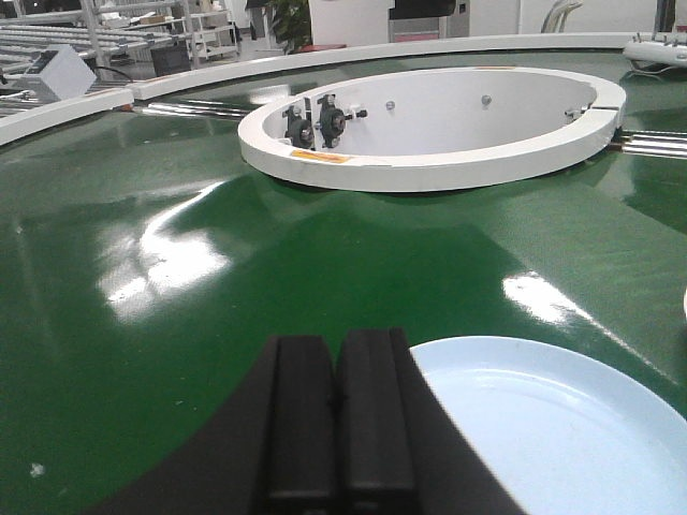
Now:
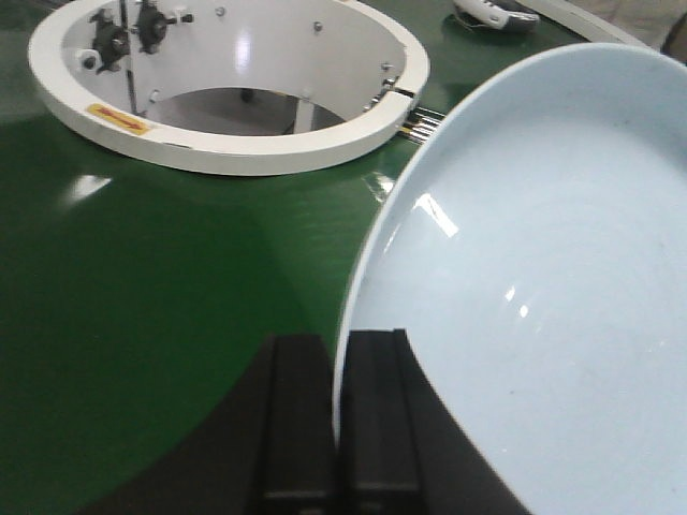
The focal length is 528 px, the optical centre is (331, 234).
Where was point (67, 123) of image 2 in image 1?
[273, 174]
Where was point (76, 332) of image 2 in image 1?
[304, 312]
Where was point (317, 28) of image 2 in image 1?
[485, 102]
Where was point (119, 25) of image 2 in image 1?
[305, 119]
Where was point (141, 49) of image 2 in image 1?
[323, 145]
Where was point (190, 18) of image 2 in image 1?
[364, 113]
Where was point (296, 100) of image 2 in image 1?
hidden
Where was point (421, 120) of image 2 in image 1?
[631, 139]
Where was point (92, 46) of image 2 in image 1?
[285, 136]
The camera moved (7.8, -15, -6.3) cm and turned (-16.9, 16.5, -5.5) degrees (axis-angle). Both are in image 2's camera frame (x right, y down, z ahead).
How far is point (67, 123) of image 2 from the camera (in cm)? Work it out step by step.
Same point in image 1: (273, 174)
Lens distortion: small
With the camera's turn undone = (273, 174) rotated by (16.9, -16.5, 5.5) degrees = (111, -22)
Shift in y = -22 − 123 = -145 px
Pixels from centre = -22 − 234 = -256 px
Depth = (focal length × move down − pixels from centre × move ahead) ÷ shift = (528 × (-15) − (-256) × (-6.3)) ÷ (-145) = (-7920 − 1612.8) ÷ (-145) = -9532.8 ÷ (-145) = 65.7 cm
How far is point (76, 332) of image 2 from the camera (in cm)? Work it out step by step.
Same point in image 1: (304, 312)
Lens distortion: small
With the camera's turn undone = (304, 312) rotated by (16.9, -16.5, 5.5) degrees = (144, 143)
Shift in y = 143 − 332 = -189 px
Pixels from centre = 143 − 234 = -91 px
Depth = (focal length × move down − pixels from centre × move ahead) ÷ shift = (528 × (-15) − (-91) × (-6.3)) ÷ (-189) = (-7920 − 573.3) ÷ (-189) = -8493.3 ÷ (-189) = 44.9 cm
